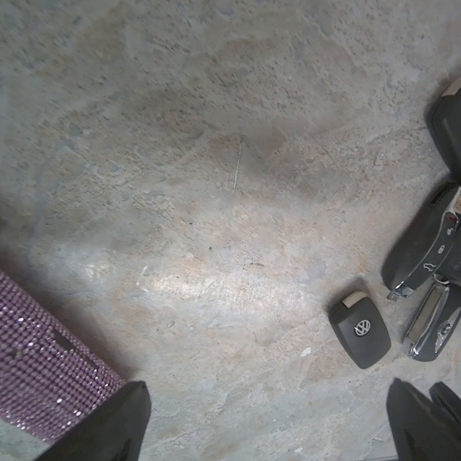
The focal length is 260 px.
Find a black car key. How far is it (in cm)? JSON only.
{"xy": [417, 254], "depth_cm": 16.9}
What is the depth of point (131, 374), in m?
0.156
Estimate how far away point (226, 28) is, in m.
0.110
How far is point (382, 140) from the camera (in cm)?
15.1
